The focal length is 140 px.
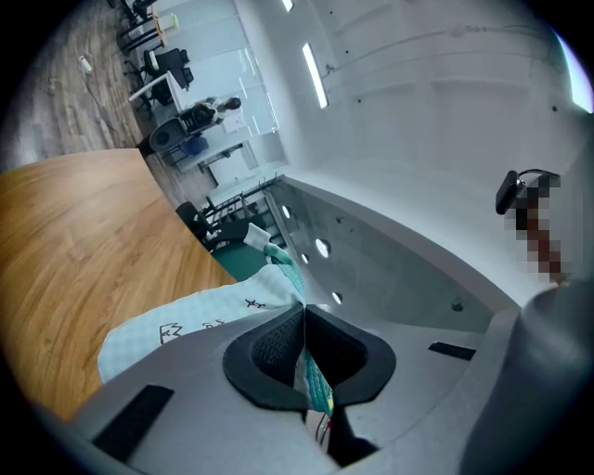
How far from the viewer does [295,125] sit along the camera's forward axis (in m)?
3.054

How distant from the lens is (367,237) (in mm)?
3533

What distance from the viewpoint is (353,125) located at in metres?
2.653

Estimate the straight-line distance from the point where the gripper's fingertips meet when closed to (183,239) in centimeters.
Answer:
75.2

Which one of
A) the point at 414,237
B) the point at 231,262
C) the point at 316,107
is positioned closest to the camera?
the point at 414,237

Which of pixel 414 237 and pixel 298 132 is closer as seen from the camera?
pixel 414 237

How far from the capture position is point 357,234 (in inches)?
151.18

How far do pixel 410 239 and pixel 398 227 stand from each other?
15.8 centimetres

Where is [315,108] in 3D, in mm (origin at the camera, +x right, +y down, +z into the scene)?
(343, -3451, 2953)

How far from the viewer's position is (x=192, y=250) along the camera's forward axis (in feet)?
2.006

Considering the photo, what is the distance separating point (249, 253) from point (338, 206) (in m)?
1.363

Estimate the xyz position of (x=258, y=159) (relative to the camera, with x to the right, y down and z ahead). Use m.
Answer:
(-1.759, -3.155, 5.097)

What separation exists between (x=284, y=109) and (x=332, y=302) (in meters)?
7.824

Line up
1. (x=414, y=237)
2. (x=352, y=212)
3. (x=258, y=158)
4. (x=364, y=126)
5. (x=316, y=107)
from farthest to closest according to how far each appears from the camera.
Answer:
(x=258, y=158) > (x=316, y=107) > (x=364, y=126) > (x=352, y=212) > (x=414, y=237)

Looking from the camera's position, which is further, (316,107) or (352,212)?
(316,107)

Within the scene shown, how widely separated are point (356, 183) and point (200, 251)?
2.213 meters

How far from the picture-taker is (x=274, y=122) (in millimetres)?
2821

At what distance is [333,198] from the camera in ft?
6.502

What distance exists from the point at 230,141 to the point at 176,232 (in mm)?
3100

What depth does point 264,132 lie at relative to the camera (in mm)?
2844

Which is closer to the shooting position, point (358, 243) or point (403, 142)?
point (403, 142)

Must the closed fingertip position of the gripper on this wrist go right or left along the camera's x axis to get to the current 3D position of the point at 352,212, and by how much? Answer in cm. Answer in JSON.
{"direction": "right", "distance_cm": 63.7}

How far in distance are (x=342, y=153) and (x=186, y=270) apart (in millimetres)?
4120

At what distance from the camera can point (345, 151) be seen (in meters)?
3.284

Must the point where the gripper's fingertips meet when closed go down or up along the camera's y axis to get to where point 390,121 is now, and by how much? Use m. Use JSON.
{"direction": "up", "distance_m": 2.257}

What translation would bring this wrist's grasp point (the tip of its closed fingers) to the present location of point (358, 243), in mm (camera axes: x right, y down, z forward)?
(1663, 134, 3876)

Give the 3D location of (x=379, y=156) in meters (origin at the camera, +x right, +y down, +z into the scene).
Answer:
(1.687, -1.781, 2.609)
